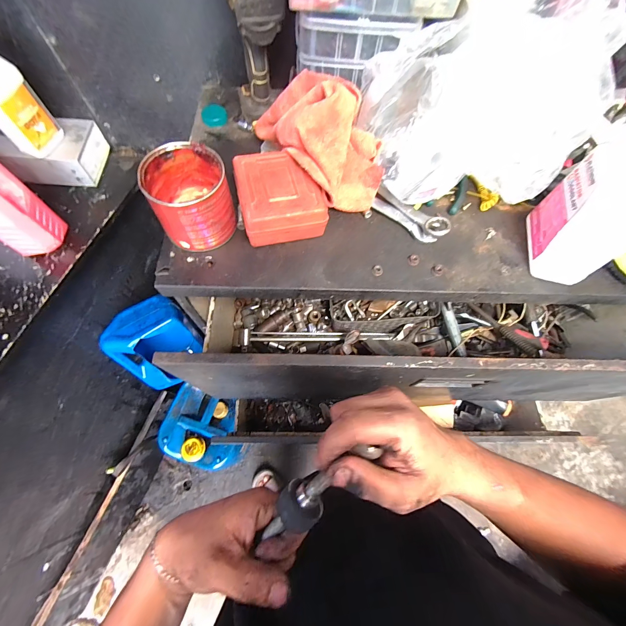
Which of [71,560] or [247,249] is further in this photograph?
[71,560]

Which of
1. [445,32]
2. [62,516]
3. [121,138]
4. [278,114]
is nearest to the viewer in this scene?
[445,32]

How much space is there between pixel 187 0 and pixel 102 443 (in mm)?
1152

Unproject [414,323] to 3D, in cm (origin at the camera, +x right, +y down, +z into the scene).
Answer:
(23.4, 2.5, 67.6)

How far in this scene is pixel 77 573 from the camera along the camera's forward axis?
948 mm

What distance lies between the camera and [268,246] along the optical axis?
1.390 feet

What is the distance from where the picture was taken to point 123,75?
0.567 meters

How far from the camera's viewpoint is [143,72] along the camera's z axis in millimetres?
566

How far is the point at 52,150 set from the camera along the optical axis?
0.613 m

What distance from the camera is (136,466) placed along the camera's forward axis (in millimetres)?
1091

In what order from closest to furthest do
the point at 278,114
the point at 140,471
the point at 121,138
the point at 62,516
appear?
the point at 278,114 < the point at 121,138 < the point at 62,516 < the point at 140,471

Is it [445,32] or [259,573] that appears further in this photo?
[445,32]

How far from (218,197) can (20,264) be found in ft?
1.774

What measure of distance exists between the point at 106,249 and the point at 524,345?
1011mm

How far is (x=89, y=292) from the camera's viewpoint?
29.01 inches

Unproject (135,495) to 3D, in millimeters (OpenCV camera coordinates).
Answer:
(-706, 727, 1161)

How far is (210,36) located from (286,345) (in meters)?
0.598

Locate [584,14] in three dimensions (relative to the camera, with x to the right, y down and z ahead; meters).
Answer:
(0.290, -0.318, 0.312)

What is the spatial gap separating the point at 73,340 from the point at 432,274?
2.737 ft

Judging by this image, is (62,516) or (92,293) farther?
(62,516)

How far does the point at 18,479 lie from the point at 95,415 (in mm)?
209

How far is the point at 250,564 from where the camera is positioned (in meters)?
0.217

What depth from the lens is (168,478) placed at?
1.225m
